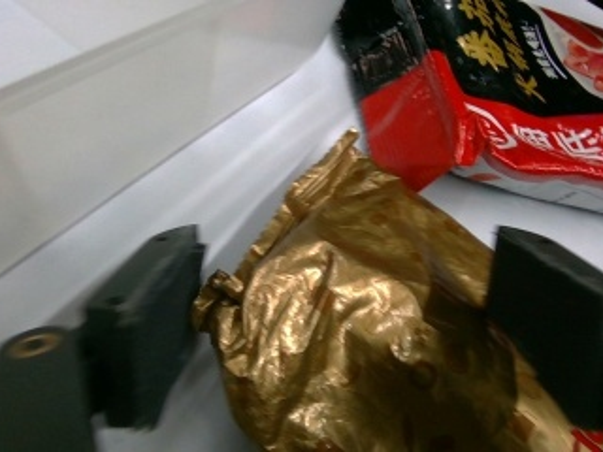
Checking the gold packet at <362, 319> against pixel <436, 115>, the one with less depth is the gold packet at <362, 319>.
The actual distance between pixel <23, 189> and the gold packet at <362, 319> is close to 6.7 centimeters.
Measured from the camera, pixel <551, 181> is 14.9 centimeters away.
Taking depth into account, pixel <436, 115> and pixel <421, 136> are 0.8 centimeters apart.
